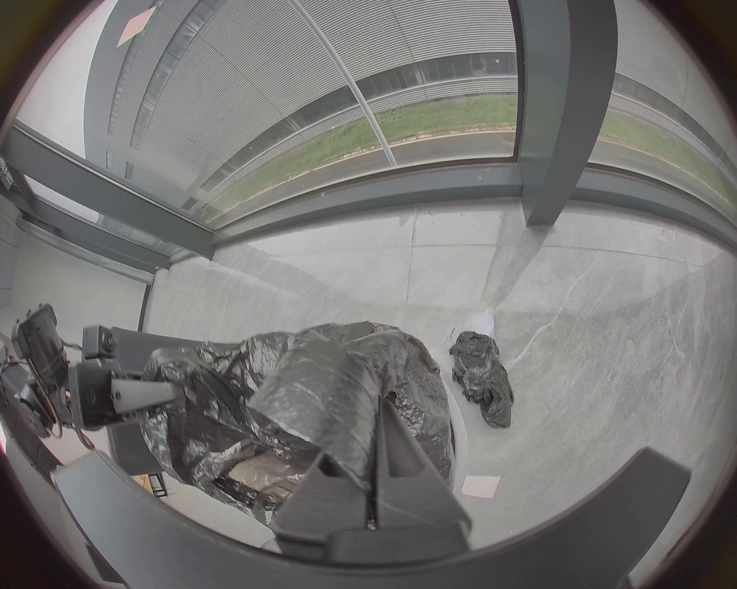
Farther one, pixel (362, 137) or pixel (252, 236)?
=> Pixel (252, 236)
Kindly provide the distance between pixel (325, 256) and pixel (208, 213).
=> 69.7 cm
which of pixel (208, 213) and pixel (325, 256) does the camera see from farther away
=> Pixel (208, 213)
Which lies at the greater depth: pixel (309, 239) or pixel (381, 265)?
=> Pixel (309, 239)
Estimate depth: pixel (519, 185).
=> 32.0 cm
